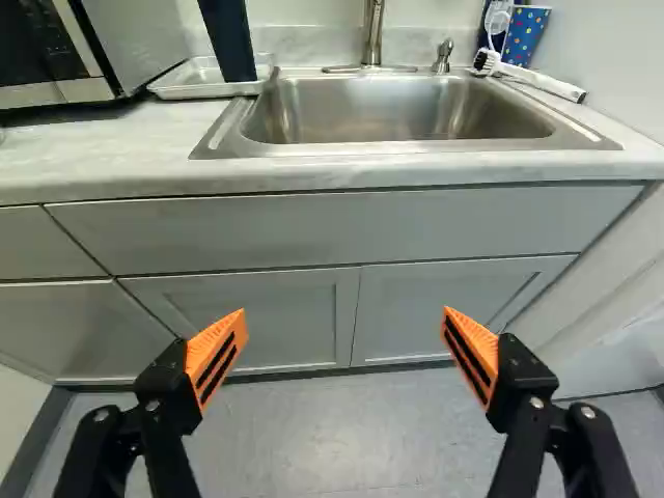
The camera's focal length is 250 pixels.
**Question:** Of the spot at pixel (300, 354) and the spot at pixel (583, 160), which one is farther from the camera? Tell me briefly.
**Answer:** the spot at pixel (300, 354)

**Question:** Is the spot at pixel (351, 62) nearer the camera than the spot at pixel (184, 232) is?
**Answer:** no

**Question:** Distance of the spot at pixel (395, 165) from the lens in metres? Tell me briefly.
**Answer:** Roughly 0.333 m from the viewpoint.

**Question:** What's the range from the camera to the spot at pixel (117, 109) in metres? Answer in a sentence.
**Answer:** It's about 0.464 m away.

